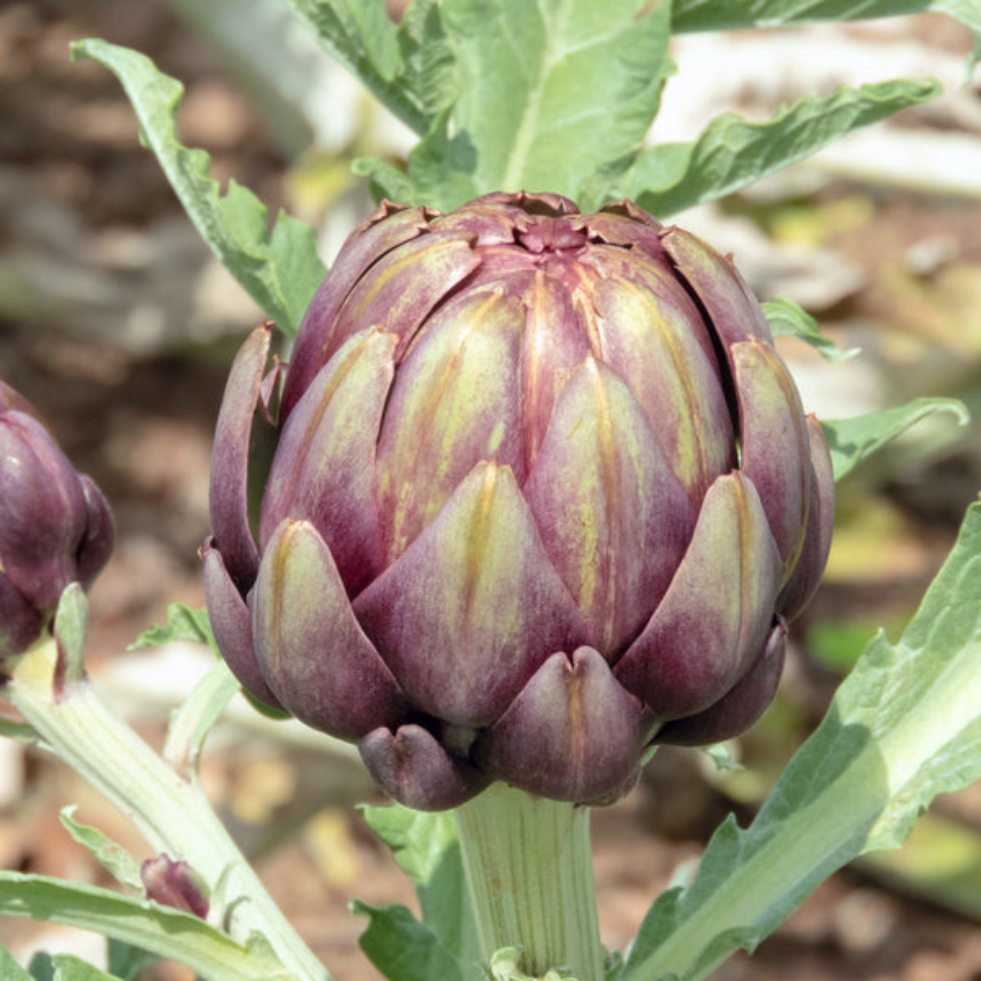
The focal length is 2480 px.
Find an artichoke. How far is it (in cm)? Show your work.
Location: (517, 502)
Edges: (223, 645), (782, 370)
Apparent span = sqrt((782 - 223)^2 + (645 - 370)^2) = 623 px
True span: about 9.4 cm
Depth = focal length * true span / apparent span = 2480 * 9.4 / 623 = 37.4 cm
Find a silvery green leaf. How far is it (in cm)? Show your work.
Location: (213, 210)
Edges: (95, 40), (304, 308)
Apparent span = sqrt((304 - 95)^2 + (308 - 40)^2) = 340 px
True span: about 6.3 cm
Depth = focal length * true span / apparent span = 2480 * 6.3 / 340 = 46.0 cm
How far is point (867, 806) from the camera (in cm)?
43.3
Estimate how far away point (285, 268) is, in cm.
46.8
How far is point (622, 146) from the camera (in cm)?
48.6
